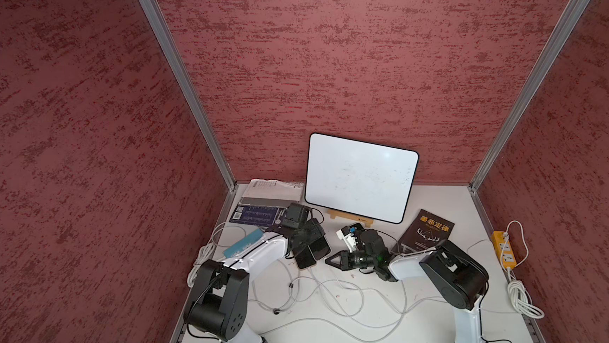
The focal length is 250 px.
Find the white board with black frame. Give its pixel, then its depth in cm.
(369, 180), 98.2 cm
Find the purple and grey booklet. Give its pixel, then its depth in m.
(262, 200), 1.119 m
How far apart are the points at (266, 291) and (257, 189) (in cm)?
48.0
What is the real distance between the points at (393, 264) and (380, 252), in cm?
7.4
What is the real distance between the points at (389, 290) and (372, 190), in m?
0.371
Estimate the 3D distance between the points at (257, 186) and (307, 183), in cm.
28.5
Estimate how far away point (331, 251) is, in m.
0.899
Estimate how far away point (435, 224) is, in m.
1.055
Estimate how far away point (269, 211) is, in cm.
108.6
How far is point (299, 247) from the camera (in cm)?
84.8
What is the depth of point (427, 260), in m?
0.562
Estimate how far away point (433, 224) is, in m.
1.055
